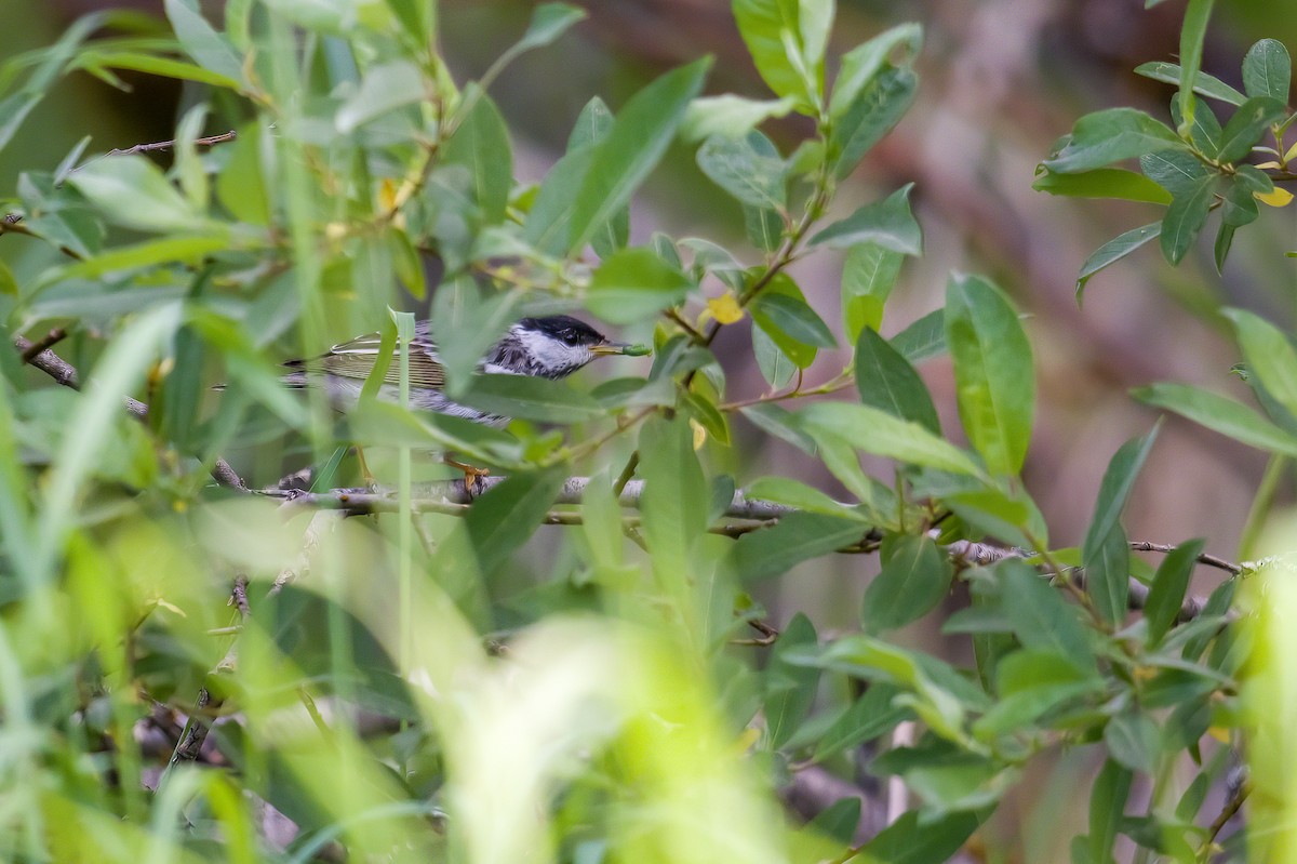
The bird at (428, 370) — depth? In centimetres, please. 62.9 cm
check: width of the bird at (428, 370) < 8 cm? yes
